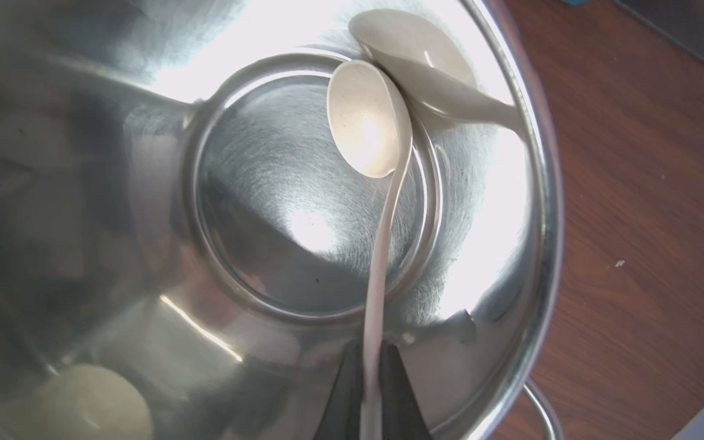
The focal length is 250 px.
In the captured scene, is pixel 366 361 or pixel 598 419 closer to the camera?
pixel 366 361

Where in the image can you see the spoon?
(367, 126)

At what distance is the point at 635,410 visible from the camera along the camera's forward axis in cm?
30.3

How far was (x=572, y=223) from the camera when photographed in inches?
10.27

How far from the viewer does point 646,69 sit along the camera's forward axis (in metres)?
0.230

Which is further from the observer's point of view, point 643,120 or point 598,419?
point 598,419

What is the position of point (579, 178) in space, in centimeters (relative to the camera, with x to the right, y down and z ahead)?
(22.5, -4.1, 25.1)

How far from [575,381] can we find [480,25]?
39.5 cm

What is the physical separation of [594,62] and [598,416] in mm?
384

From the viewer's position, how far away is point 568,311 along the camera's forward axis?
0.922 feet

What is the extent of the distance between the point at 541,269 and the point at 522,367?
0.040 m

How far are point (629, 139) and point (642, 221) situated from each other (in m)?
0.083

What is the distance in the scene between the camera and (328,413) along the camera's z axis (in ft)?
0.211

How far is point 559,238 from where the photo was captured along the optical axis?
94 millimetres

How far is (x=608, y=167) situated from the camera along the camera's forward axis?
24.8 cm

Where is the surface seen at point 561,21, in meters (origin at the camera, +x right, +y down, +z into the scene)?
(0.185, -0.171, 0.224)

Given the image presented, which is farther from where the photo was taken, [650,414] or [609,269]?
[650,414]

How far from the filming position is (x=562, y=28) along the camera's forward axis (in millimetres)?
225
